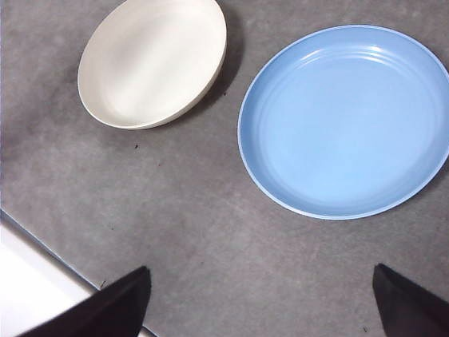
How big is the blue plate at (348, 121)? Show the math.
Real size ≈ 19.7 cm
Edge pixels: (249, 172), (447, 72)
Size in the image = √((447 - 249)² + (172 - 72)²) = 222 px
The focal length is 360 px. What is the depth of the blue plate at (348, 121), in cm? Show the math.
Distance from the camera = focal length × real size / size in the image = 360 × 19.7 / 222 = 31.9 cm
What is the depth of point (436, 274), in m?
0.296
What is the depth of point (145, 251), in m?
0.380
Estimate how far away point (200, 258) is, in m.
0.360
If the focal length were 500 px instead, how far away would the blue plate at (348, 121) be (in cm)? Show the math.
Distance from the camera = focal length × real size / size in the image = 500 × 19.7 / 222 = 44.4 cm
